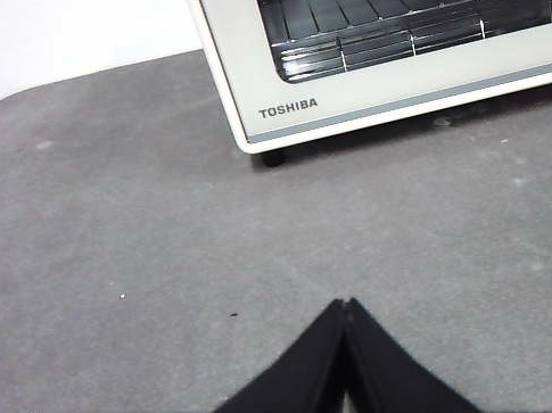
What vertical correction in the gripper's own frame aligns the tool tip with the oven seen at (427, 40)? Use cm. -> up by 5.7 centimetres
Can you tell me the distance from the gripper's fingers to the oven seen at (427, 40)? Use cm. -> 26.9 centimetres
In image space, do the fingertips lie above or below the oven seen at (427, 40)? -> below
